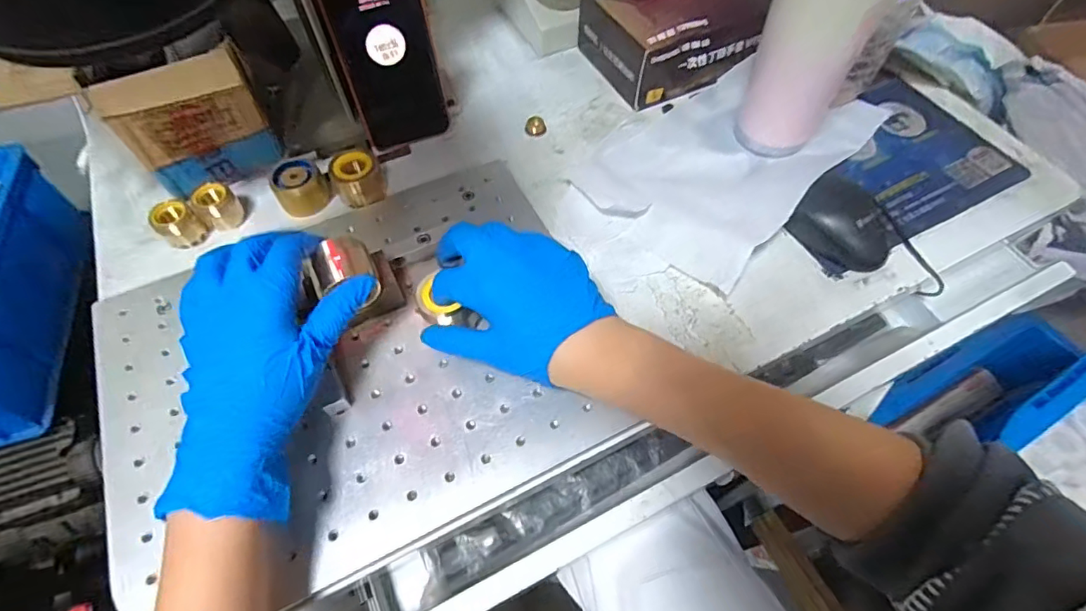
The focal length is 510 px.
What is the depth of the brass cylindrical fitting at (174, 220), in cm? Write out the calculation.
Opposite edges: (158, 203), (196, 245)
Physical size ~ 4.7 cm
Size in the image = sqrt((196 - 158)**2 + (245 - 203)**2) = 57 px
Distance from the camera = focal length * physical size / size in the image = 510 * 4.7 / 57 = 42.1 cm
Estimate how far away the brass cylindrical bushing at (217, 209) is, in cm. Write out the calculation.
Opposite edges: (199, 187), (239, 226)
Physical size ~ 4.7 cm
Size in the image = sqrt((239 - 199)**2 + (226 - 187)**2) = 56 px
Distance from the camera = focal length * physical size / size in the image = 510 * 4.7 / 56 = 42.8 cm
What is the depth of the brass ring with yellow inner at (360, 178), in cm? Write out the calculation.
Opposite edges: (348, 150), (368, 205)
Physical size ~ 5.0 cm
Size in the image = sqrt((368 - 348)**2 + (205 - 150)**2) = 59 px
Distance from the camera = focal length * physical size / size in the image = 510 * 5.0 / 59 = 43.2 cm
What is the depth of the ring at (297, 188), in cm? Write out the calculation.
Opposite edges: (285, 161), (315, 214)
Physical size ~ 5.2 cm
Size in the image = sqrt((315 - 285)**2 + (214 - 161)**2) = 61 px
Distance from the camera = focal length * physical size / size in the image = 510 * 5.2 / 61 = 43.5 cm
